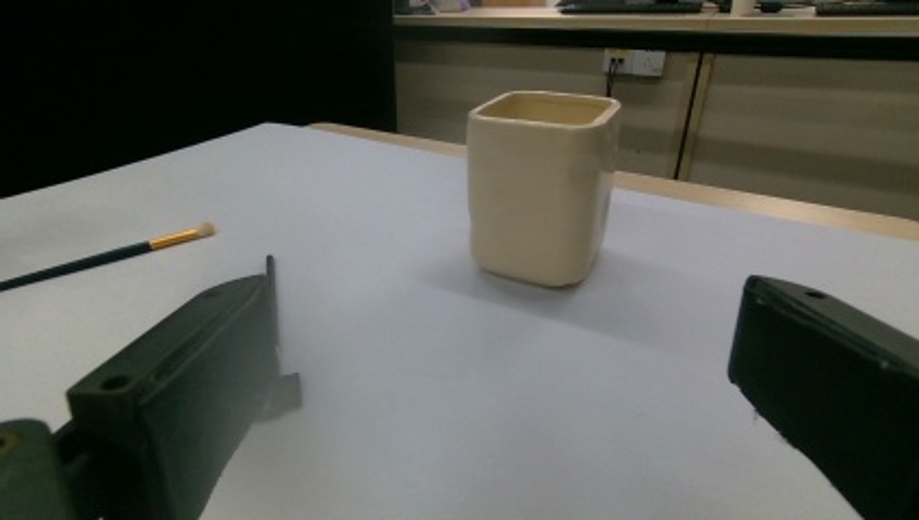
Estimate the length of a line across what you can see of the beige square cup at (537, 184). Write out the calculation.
Real span ≈ 13.2 cm
Edges: (528, 281), (546, 93)
Span in pixels = √((546 − 528)² + (281 − 93)²) = 189 px
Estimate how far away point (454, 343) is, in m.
0.27
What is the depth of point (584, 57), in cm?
142.7
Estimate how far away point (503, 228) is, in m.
0.30
